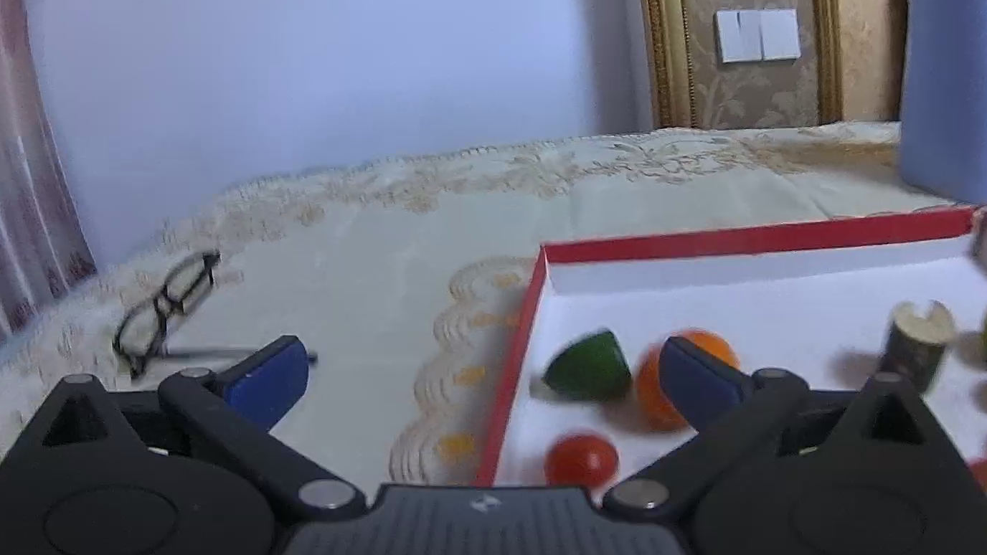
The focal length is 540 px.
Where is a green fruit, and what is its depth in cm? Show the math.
Position in the image: (592, 371)
Opposite edges: (552, 388), (625, 358)
Size in pixels = sqrt((625 - 552)**2 + (388 - 358)**2) = 79 px
Real size ~ 3.6 cm
Depth = focal length * real size / size in pixels = 540 * 3.6 / 79 = 24.6 cm
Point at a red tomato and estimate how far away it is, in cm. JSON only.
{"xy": [577, 458], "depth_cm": 17.4}
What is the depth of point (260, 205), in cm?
60.2
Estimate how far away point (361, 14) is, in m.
0.871
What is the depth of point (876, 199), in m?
0.371
